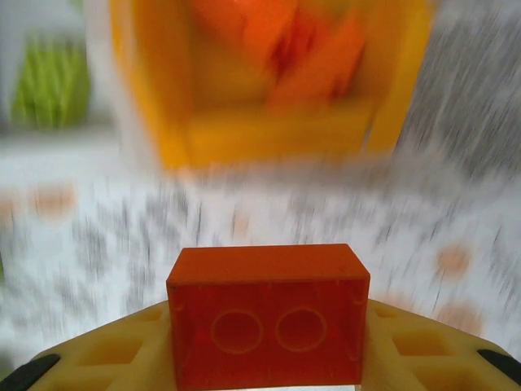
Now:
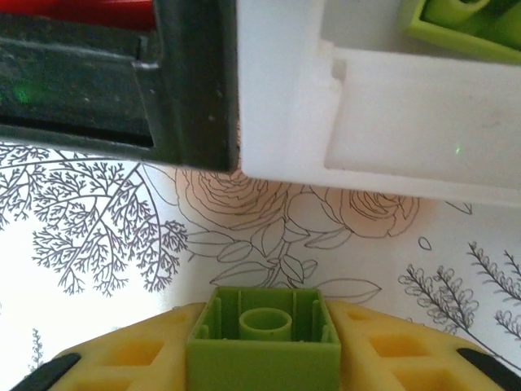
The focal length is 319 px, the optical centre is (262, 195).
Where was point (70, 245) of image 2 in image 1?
out of view
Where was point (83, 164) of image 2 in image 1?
out of view
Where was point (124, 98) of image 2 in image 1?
out of view
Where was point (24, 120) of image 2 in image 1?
out of view
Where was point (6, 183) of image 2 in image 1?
out of view
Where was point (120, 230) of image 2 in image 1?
out of view
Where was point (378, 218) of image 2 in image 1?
[53, 206]
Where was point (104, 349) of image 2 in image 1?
on the gripper
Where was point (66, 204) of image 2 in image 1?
out of view
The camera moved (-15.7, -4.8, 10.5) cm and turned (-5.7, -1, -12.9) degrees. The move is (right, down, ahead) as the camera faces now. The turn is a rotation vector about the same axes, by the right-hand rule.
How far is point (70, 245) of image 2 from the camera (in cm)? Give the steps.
Same point in image 1: out of view, so can't triangulate
Depth by eye ≈ 9.7 cm
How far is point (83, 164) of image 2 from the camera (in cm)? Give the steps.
Same point in image 1: out of view, so can't triangulate
Depth by eye ≈ 9.6 cm
